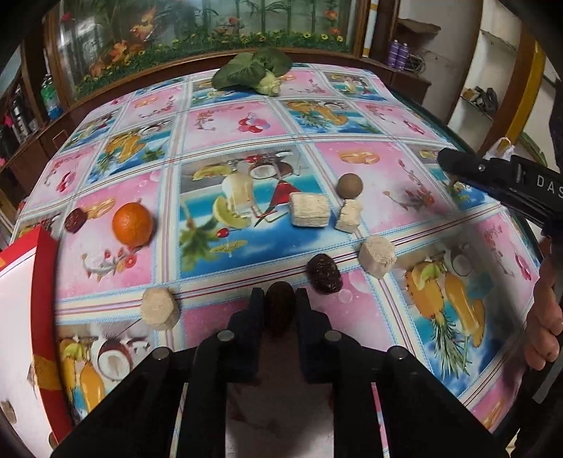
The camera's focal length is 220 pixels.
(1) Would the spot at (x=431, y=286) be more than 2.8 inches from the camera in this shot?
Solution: Yes
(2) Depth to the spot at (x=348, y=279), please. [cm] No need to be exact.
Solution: Around 14 centimetres
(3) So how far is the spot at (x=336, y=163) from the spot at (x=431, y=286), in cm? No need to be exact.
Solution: Around 15 centimetres
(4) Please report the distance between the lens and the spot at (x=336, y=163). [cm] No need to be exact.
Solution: Around 21 centimetres
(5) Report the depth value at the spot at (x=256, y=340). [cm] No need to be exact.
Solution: Around 8 centimetres
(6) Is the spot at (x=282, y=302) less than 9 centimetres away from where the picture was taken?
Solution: No
